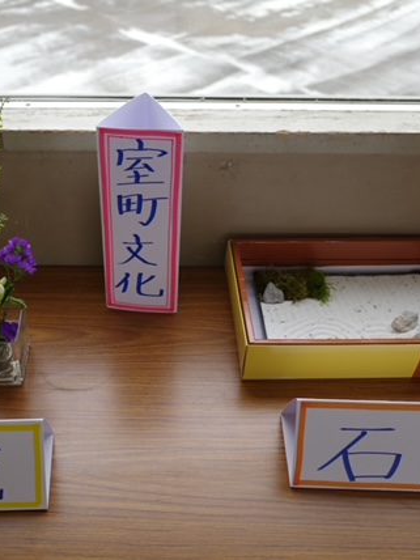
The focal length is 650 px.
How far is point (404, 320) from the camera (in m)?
0.633
